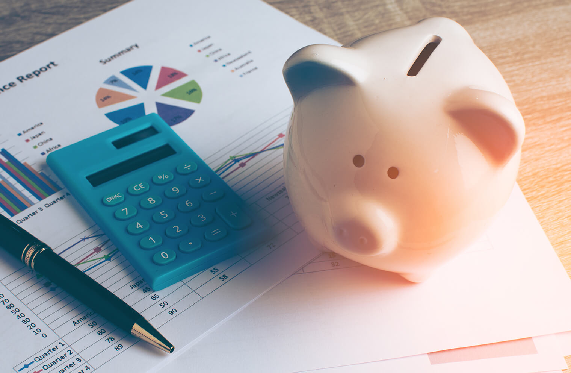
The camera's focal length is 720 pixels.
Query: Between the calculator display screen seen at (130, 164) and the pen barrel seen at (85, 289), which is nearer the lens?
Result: pen barrel
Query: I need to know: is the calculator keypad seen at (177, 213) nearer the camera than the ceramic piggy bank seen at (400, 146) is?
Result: no
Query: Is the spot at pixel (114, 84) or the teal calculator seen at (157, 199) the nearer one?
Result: teal calculator seen at (157, 199)
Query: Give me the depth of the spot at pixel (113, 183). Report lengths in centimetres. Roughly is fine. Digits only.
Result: 36
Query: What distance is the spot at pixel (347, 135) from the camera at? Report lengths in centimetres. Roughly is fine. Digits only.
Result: 27
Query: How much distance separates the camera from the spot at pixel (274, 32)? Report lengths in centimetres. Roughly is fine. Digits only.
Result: 46
